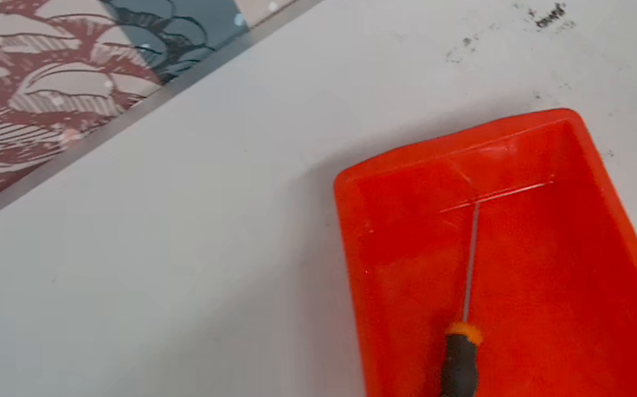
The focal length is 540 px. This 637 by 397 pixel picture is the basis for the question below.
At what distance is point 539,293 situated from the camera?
0.287 metres

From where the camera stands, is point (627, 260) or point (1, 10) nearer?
point (627, 260)

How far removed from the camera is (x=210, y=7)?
1.484ft

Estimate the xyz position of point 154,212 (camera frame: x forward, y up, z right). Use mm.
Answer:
(392, -7, -111)

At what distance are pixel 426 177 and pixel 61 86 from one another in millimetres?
309

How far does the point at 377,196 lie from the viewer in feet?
0.975

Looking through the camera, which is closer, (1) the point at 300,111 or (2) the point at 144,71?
(1) the point at 300,111

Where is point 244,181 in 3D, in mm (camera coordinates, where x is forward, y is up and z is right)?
(381, 13, -49)

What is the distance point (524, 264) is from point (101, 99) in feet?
1.161

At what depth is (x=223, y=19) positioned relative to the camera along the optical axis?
464mm

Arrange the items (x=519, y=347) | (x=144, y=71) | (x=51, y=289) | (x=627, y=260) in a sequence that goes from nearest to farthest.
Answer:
(x=627, y=260)
(x=519, y=347)
(x=51, y=289)
(x=144, y=71)

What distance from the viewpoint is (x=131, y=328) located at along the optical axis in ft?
1.167

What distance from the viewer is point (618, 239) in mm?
235

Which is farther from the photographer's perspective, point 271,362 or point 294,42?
point 294,42

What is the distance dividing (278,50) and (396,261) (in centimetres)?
19.8

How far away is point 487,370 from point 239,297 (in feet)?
0.494

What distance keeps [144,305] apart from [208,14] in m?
0.228

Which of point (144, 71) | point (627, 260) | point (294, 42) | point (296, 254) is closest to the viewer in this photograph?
point (627, 260)

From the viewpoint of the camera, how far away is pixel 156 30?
1.465ft

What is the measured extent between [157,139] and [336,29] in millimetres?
159

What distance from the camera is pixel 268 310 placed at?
0.333 m

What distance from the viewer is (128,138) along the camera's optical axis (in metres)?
0.431

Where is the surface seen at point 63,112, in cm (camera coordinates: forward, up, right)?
(45.7, 6.7, -20.3)
